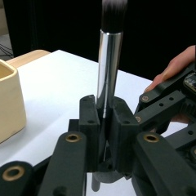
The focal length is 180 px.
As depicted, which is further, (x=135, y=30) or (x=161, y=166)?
(x=135, y=30)

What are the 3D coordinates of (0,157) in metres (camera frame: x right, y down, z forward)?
(-0.144, 0.087, 0.251)

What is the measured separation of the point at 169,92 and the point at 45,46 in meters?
1.407

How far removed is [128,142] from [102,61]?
3.7cm

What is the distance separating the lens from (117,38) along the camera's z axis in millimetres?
69

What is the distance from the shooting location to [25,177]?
5.1cm

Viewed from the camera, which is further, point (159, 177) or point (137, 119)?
point (137, 119)

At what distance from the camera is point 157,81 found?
6.12 inches

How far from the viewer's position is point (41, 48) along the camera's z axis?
4.570 feet

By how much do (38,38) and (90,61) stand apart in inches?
38.43

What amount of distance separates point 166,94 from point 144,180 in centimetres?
9.4

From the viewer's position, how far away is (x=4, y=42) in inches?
62.44

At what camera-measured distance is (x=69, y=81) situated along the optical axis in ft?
1.424

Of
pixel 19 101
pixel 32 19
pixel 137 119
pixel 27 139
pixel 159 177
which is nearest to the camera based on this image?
pixel 159 177

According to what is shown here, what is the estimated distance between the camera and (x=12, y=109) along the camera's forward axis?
0.828 ft

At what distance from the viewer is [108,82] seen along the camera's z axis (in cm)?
8.0

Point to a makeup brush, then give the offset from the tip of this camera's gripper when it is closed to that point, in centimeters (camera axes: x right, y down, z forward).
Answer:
(109, 49), offset (0.2, -2.7, -4.2)

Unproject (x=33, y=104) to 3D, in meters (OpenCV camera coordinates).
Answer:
(-0.131, 0.014, 0.354)
